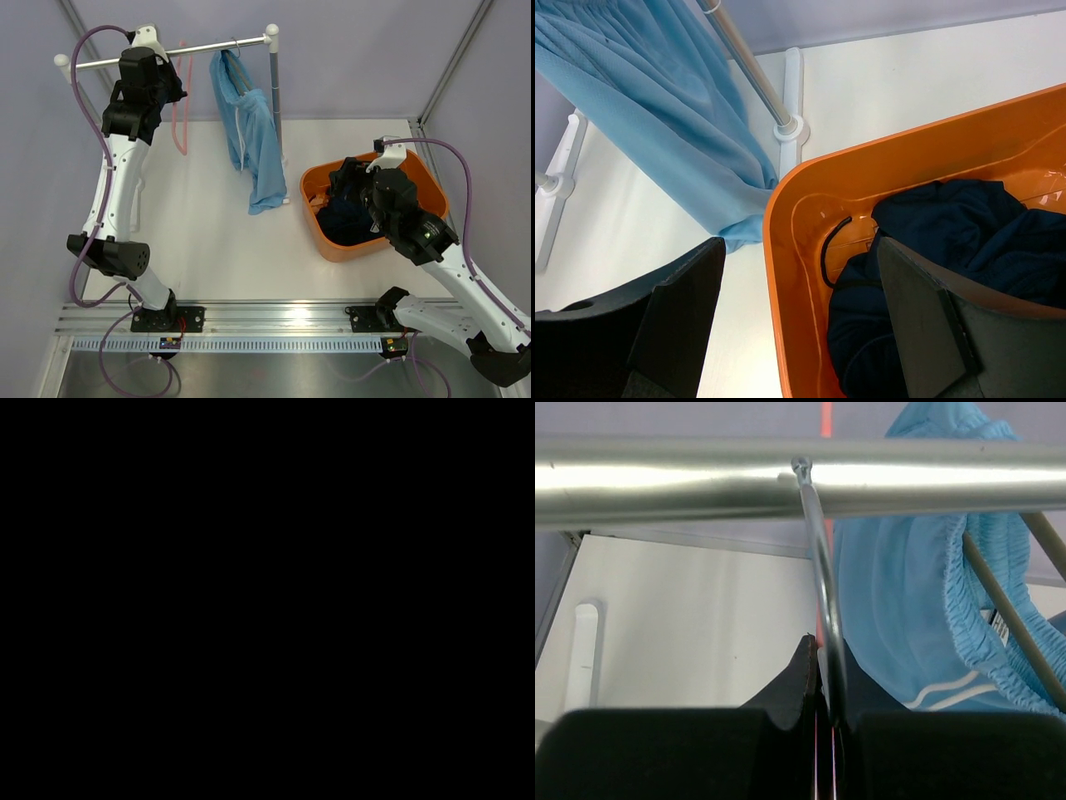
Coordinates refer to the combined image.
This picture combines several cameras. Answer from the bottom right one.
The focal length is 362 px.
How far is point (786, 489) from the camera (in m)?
0.083
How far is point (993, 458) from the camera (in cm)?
9.4
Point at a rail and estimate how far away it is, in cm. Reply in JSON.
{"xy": [675, 478], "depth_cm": 7.7}
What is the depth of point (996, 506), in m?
0.101
